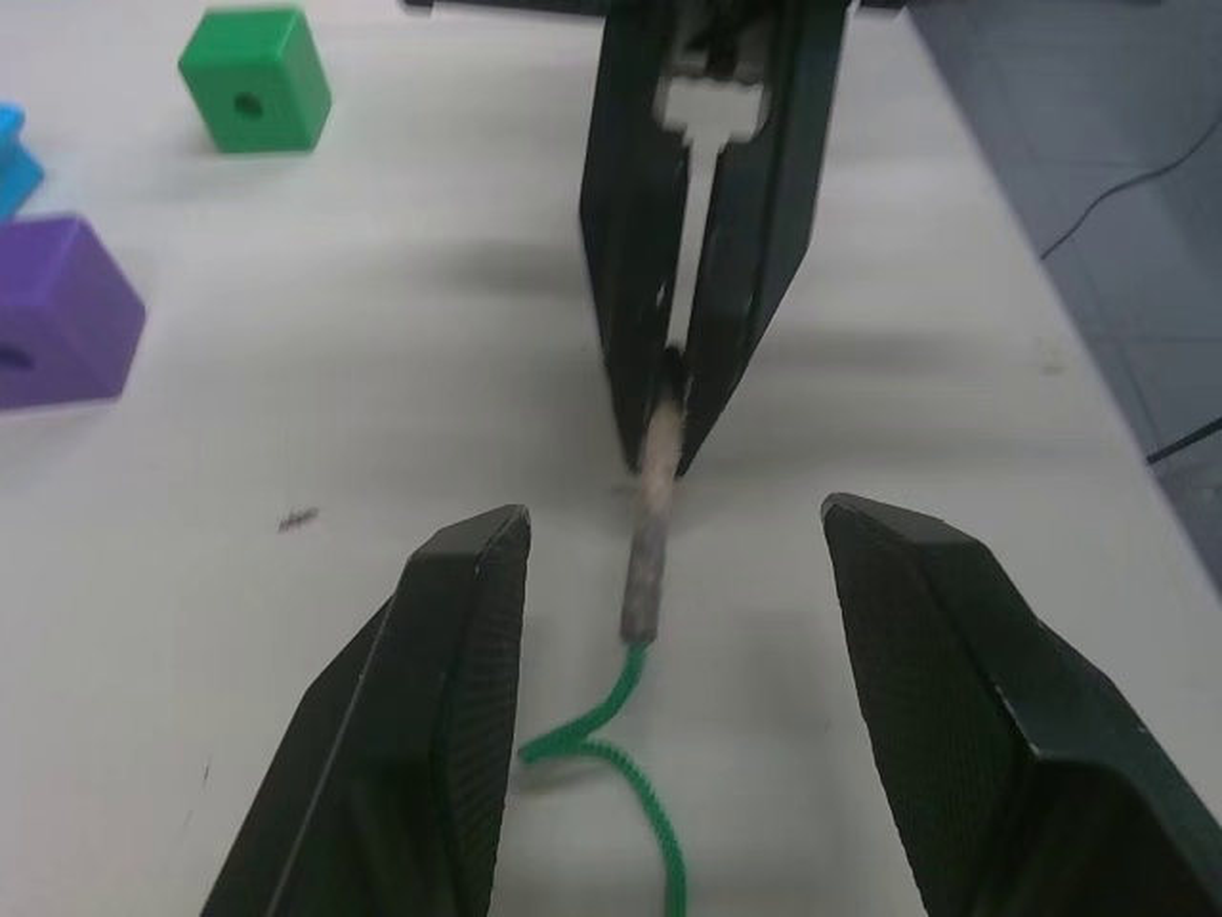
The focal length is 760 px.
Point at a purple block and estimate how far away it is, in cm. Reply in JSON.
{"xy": [69, 306], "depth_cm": 15.0}
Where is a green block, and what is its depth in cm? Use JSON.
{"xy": [249, 65], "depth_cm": 19.6}
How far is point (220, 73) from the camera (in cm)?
19.8
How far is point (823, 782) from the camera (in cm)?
10.7
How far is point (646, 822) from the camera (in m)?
0.11
